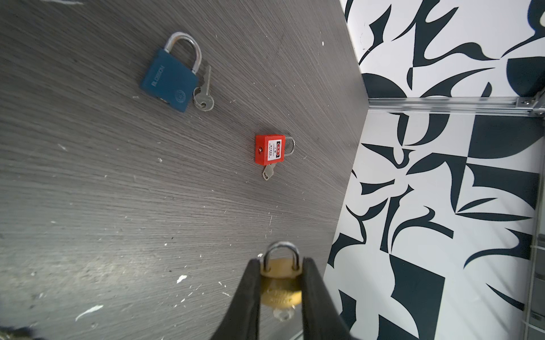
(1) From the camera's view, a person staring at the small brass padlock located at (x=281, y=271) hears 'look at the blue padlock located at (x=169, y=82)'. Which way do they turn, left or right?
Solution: left
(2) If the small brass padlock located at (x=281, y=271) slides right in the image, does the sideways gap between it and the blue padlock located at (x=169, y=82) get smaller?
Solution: no
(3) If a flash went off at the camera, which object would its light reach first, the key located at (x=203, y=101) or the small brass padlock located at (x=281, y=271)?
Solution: the small brass padlock
